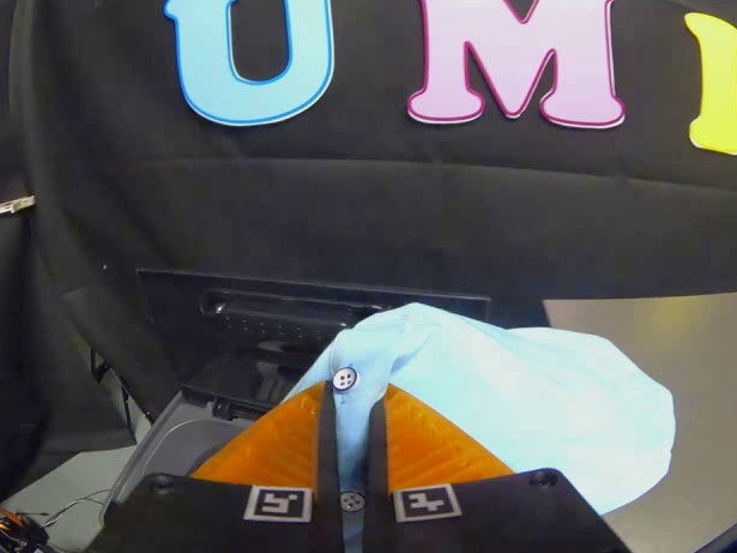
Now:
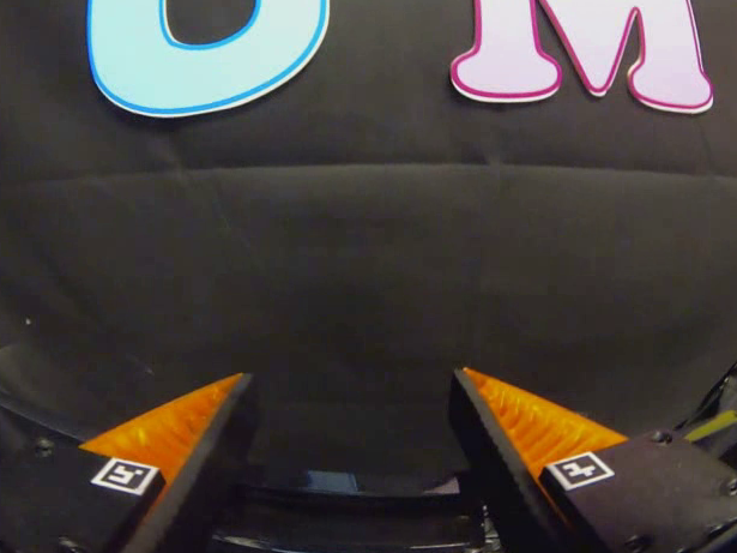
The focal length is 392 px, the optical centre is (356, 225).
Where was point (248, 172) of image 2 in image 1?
[284, 161]
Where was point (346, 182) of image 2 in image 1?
[343, 170]
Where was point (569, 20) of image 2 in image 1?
[493, 65]
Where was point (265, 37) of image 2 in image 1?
[295, 79]
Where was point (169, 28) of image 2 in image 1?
[235, 67]
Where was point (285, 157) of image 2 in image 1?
[307, 154]
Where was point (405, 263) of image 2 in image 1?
[379, 223]
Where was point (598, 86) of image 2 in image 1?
[513, 111]
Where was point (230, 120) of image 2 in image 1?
[273, 129]
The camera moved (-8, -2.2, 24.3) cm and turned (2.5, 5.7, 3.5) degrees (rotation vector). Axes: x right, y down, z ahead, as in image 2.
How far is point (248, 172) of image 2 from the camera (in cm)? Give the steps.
Match in image 1: (284, 161)
Lens distortion: too large to triangulate
Estimated depth ≈ 38.7 cm
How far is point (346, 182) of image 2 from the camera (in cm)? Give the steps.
Match in image 1: (343, 170)
Lens distortion: too large to triangulate
Estimated depth ≈ 38.9 cm
